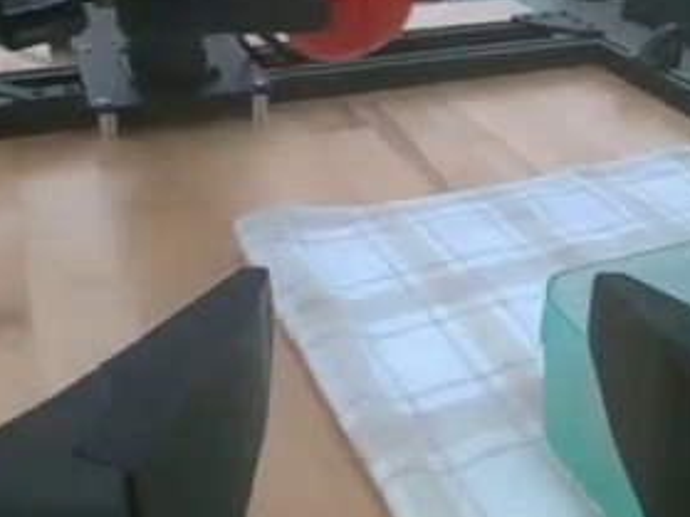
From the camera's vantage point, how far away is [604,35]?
687 mm

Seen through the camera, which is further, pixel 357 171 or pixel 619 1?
pixel 619 1

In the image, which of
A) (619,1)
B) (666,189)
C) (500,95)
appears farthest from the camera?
(619,1)

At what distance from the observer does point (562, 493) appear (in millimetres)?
300

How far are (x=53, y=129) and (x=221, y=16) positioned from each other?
32.0cm

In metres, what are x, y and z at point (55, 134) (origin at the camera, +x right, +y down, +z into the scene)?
(-0.193, -0.083, 0.530)

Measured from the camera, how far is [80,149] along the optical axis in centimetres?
51.5

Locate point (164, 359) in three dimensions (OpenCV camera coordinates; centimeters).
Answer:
(-1.7, 1.0, 7.8)

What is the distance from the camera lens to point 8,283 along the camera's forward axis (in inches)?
15.66

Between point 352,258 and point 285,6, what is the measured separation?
194mm

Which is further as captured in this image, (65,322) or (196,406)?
(65,322)

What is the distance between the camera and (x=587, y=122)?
584 millimetres

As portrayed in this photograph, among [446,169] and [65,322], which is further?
[446,169]

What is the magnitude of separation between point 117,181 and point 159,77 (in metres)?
0.100

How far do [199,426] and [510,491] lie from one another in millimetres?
244

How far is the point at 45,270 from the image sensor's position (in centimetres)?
40.9

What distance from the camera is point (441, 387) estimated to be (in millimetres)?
343

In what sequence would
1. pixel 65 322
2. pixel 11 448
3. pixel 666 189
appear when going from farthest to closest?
pixel 666 189
pixel 65 322
pixel 11 448

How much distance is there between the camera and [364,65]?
608mm

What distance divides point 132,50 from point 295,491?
0.358 m

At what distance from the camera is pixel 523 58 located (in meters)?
0.657

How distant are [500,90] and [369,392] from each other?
0.365 meters

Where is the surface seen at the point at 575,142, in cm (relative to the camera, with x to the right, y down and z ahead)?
(16.1, -8.2, 55.6)
